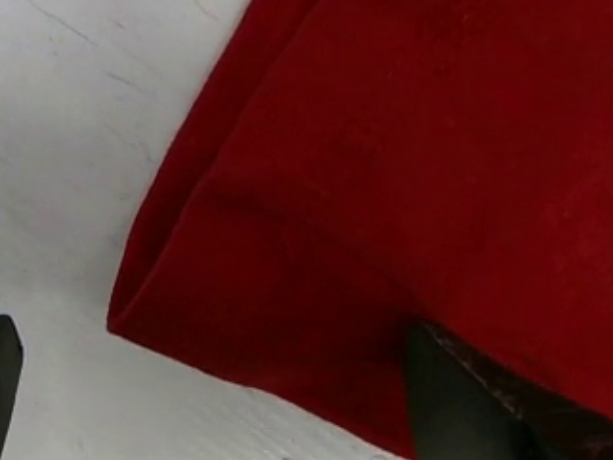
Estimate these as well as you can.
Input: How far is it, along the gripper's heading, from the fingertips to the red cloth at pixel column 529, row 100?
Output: The red cloth at pixel column 529, row 100: 2.3 centimeters.
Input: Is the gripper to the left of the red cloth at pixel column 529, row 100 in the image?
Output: Yep
